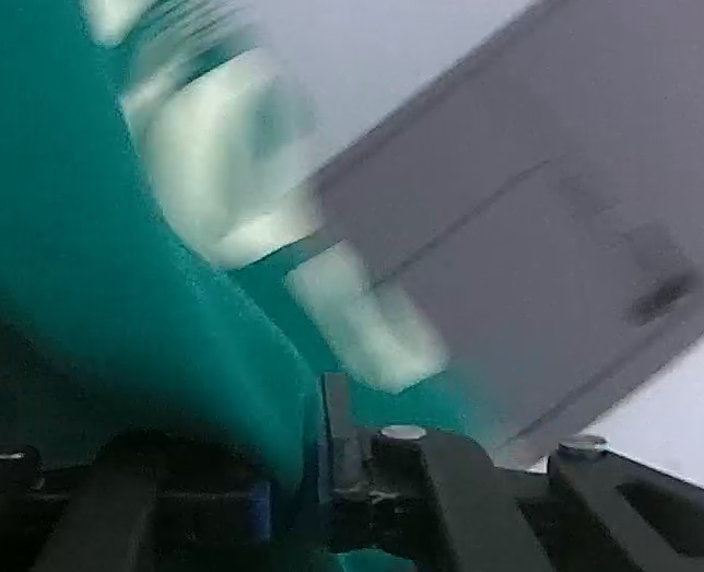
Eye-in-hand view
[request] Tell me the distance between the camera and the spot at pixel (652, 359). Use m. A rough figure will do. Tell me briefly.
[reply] Estimated at 1.5 m.
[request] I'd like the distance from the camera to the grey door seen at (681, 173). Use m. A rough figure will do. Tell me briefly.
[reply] It's 1.6 m away.
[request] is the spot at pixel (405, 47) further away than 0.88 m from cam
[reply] yes
